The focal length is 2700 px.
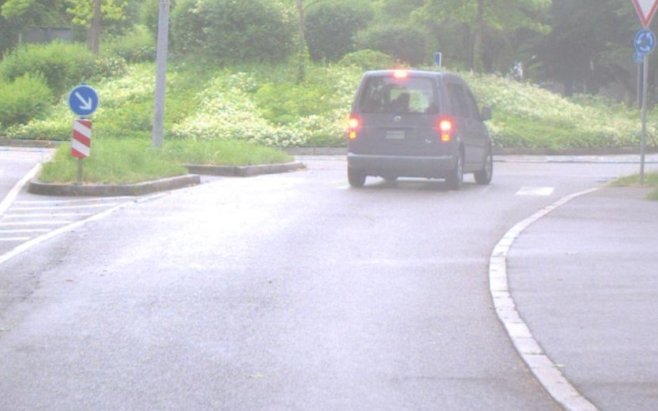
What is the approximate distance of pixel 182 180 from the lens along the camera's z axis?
121 ft

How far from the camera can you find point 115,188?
36.7 metres

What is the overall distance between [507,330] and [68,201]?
18.1 meters

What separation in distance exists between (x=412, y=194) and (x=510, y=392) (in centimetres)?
2568

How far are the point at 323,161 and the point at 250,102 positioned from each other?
11.0 meters

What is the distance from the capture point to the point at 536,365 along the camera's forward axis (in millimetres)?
16014

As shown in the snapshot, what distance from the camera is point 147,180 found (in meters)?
37.2

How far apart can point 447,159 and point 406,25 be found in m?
26.6

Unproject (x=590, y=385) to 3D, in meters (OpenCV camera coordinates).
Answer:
(1.40, 0.95, 14.56)

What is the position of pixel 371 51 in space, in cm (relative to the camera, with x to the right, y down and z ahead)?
(104, -379, 6691)

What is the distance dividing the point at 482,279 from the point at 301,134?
32.5 meters

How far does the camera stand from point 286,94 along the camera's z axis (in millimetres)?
59086

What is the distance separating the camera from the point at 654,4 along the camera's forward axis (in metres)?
43.6

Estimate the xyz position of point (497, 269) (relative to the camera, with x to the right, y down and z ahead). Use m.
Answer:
(1.57, 0.60, 25.35)

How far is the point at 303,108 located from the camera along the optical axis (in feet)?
194

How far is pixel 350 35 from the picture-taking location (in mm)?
66867

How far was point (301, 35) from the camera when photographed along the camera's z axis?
62.9 metres
